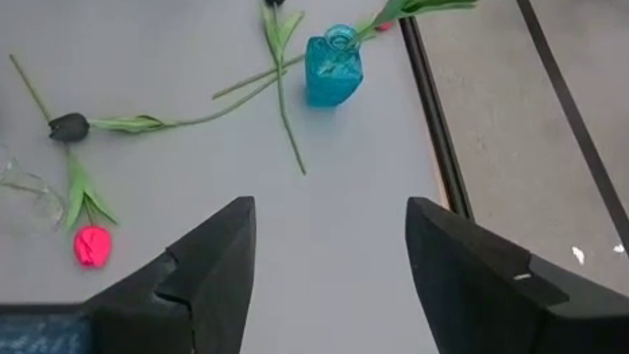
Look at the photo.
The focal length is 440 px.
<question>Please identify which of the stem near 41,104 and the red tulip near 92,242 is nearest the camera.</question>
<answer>The red tulip.</answer>
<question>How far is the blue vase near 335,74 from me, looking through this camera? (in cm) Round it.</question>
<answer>Approximately 55 cm.</answer>
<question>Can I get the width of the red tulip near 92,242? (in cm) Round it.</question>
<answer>Approximately 4 cm.</answer>
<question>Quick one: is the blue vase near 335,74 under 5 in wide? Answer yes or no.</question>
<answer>Yes.</answer>
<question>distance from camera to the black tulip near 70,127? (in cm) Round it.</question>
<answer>Approximately 53 cm.</answer>
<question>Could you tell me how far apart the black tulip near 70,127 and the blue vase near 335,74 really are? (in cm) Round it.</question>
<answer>Approximately 33 cm.</answer>
